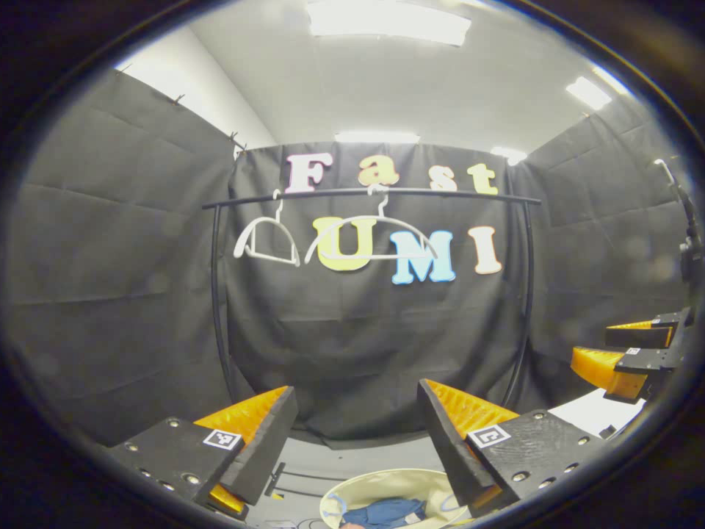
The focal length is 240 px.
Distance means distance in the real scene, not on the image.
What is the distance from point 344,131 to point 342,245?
2.48 meters

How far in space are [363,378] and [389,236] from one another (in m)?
0.85

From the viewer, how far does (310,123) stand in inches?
101.23

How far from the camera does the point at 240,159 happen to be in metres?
1.37

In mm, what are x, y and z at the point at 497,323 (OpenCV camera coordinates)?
(810, 372, 1091)

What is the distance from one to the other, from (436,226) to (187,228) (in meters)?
1.31

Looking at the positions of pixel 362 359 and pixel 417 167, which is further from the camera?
pixel 417 167

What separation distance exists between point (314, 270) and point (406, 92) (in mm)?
2503

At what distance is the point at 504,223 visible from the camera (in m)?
1.16

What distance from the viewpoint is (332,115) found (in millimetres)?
2415

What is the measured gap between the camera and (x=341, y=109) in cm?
228.9

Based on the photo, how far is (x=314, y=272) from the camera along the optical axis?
3.747 ft

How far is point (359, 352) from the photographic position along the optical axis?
106.9cm

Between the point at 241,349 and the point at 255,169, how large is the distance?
1.26 m

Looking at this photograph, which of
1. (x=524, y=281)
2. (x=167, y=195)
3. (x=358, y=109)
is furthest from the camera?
(x=358, y=109)

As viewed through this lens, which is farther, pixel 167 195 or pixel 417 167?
pixel 417 167

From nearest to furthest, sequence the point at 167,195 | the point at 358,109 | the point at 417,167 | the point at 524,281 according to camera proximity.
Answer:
the point at 167,195 → the point at 524,281 → the point at 417,167 → the point at 358,109

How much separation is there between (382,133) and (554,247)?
8.817ft

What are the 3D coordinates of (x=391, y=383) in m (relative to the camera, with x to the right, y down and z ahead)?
(0.199, 0.684, 1.040)

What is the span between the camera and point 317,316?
110.3 cm

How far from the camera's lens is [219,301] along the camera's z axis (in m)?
1.09

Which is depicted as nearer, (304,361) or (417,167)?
(304,361)

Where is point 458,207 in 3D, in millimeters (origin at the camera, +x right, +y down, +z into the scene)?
(603, -370, 1203)
